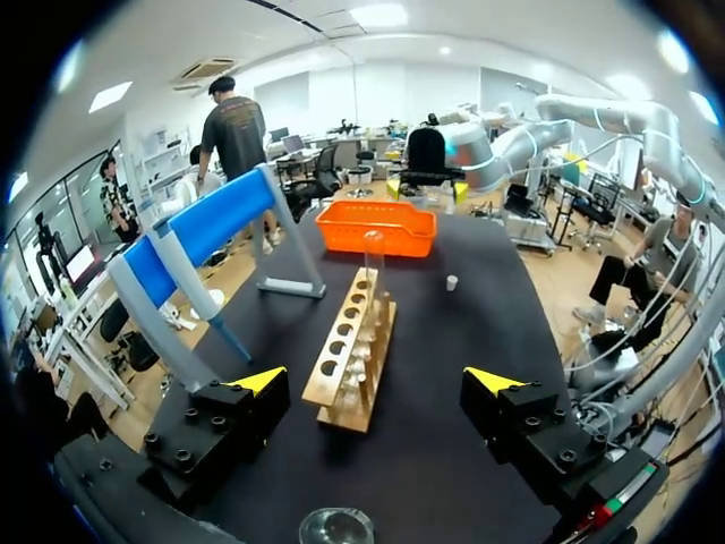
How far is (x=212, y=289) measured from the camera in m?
1.739

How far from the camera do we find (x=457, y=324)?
0.414 m

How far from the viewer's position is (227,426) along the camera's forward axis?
0.054 meters

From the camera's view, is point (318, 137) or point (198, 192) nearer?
point (198, 192)

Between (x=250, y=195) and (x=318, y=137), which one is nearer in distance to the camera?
(x=250, y=195)

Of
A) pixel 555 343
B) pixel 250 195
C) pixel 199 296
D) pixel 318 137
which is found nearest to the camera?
pixel 199 296

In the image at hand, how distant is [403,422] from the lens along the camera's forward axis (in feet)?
0.935

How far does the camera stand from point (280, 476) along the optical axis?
218 mm

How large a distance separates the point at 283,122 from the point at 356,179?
10.057ft

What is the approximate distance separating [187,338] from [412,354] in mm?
1729

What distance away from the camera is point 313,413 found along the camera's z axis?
297 mm

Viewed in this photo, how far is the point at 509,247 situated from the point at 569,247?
7.664 feet

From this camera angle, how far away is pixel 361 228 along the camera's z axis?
0.548 metres

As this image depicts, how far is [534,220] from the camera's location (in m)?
1.840

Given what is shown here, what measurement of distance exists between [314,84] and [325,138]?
1.747m

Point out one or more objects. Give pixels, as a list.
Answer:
- rack (351, 356)
- beaker (334, 528)

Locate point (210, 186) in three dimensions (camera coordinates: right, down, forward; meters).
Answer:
(-1.408, -0.838, 1.594)

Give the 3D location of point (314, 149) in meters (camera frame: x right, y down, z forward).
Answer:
(-0.715, -1.621, 2.509)
